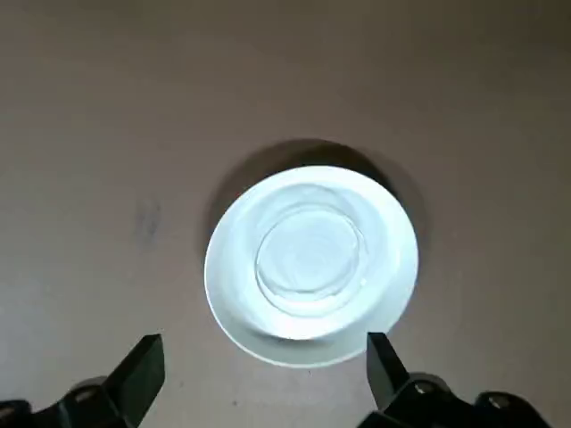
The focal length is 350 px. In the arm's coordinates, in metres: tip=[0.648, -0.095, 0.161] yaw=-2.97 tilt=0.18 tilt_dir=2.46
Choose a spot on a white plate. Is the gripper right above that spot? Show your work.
White plate: at (312, 262)
Where the gripper would land: (257, 237)
Error right in the picture: about 0.049 m
Error up in the picture: about -0.027 m
Picture right, in the arm's axes = (cos(yaw), sin(yaw)) = (cos(-2.97), sin(-2.97)) = (-0.985, -0.171)
Picture up, in the arm's axes = (-sin(yaw), cos(yaw)) = (0.171, -0.985)
Move = error right * picture right + error up * picture up = 0.049 * (-0.985, -0.171) + (-0.027) * (0.171, -0.985) = (-0.053, 0.018) m
Target = tip + move = (0.648, -0.095) + (-0.053, 0.018) = (0.595, -0.077) m
Distance to move = sqrt((-0.053)^2 + 0.018^2) = 0.056 m
Lined up (within 0.02 m)? 0.056 >= 0.02, so no
